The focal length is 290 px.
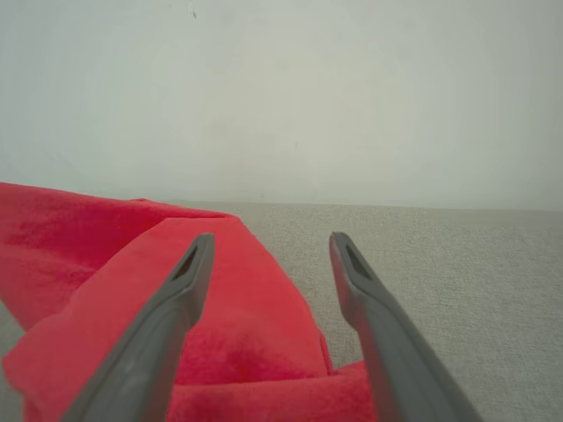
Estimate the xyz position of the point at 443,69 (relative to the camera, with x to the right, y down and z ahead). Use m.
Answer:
(0.218, -0.190, 0.380)

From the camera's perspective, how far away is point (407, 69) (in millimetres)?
390

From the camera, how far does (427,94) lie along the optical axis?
1.311 feet

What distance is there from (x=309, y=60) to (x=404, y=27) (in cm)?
13.0

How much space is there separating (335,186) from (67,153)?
57.6 cm

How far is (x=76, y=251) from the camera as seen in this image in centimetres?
21.2

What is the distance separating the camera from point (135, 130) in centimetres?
54.1

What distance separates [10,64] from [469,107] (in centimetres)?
81.8

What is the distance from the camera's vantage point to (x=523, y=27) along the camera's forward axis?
0.34 meters

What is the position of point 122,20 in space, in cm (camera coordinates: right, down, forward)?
(-25.2, -30.2, 44.1)

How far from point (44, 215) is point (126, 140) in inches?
15.95

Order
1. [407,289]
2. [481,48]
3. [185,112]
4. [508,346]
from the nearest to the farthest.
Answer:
[508,346] < [407,289] < [481,48] < [185,112]

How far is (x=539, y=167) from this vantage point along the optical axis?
0.41m

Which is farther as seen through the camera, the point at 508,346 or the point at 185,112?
the point at 185,112

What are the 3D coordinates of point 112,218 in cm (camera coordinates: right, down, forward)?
(-13.2, 0.6, 22.3)

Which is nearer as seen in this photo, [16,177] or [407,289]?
[407,289]

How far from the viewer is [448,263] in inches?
9.99

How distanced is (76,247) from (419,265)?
11.00 inches

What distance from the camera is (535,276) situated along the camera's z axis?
23.2 centimetres

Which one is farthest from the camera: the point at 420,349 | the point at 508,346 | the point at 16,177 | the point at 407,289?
the point at 16,177

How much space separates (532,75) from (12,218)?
56.8 cm

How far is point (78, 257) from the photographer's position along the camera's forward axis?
211mm
